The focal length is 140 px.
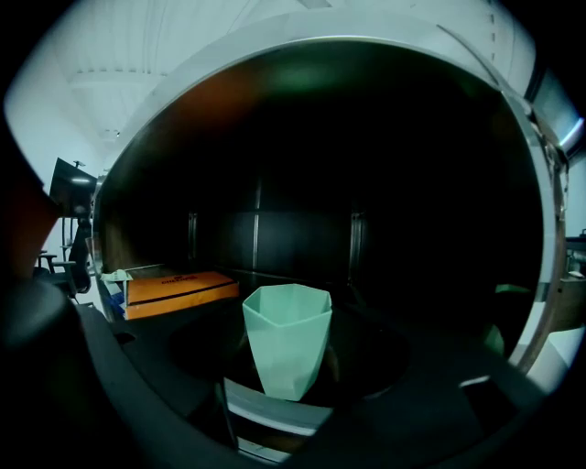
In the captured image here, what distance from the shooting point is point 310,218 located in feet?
1.548

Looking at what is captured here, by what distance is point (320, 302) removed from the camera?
4.04 inches

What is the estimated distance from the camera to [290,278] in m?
0.480

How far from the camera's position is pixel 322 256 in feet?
1.501

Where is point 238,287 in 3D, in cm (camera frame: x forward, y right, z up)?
(20.9, -8.3, -8.7)

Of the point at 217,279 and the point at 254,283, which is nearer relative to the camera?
the point at 217,279

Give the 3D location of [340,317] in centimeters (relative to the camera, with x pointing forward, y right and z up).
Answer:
(8.0, 3.3, -5.5)

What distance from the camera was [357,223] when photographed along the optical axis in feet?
1.394

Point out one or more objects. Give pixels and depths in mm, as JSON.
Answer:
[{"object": "pale green faceted cup", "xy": [287, 339], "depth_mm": 71}]

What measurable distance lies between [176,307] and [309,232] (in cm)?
41.2

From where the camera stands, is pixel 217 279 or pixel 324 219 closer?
pixel 217 279

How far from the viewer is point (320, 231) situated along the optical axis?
46.3 cm

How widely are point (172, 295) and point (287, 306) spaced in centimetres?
14.0

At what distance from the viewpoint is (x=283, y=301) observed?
111 mm

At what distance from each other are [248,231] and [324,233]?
28.9cm

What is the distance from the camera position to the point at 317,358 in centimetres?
8.0

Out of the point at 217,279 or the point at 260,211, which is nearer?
the point at 217,279

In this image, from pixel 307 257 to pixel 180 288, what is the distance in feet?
1.252
